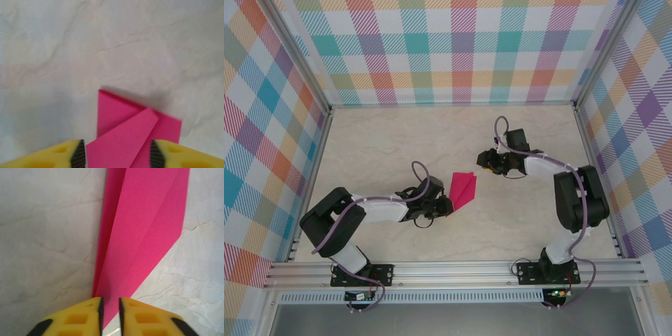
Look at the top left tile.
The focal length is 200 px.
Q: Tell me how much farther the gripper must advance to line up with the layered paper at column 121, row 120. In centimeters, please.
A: 8.2 centimeters
